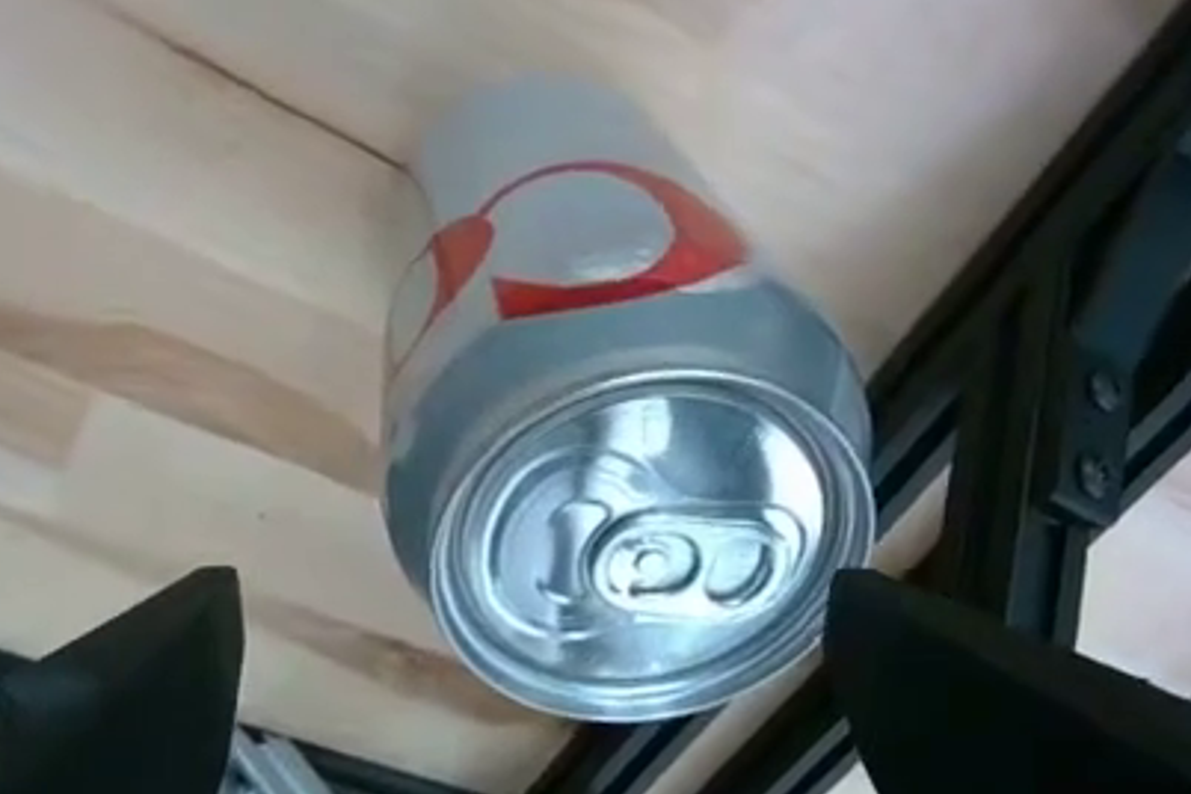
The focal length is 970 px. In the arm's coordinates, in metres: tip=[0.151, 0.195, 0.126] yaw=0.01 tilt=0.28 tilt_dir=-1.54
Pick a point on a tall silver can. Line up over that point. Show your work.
Tall silver can: at (629, 505)
Spot straight below the gripper: (554, 560)
Gap right in the image: about 0.008 m
Gap up in the image: about 0.007 m
Image right, in the arm's axes = (cos(yaw), sin(yaw)) = (cos(0.01), sin(0.01)) = (1.000, 0.010)
Image up, in the arm's axes = (-sin(yaw), cos(yaw)) = (-0.010, 1.000)
Move = gap right * image right + gap up * image up = 0.008 * (1.000, 0.010) + 0.007 * (-0.010, 1.000) = (0.008, 0.007) m
Goal = tip + move = (0.151, 0.195) + (0.008, 0.007) = (0.159, 0.202) m
Distance to move = sqrt(0.008^2 + 0.007^2) = 0.011 m
Lined up already (within 0.02 m)? 0.011 < 0.02, so yes
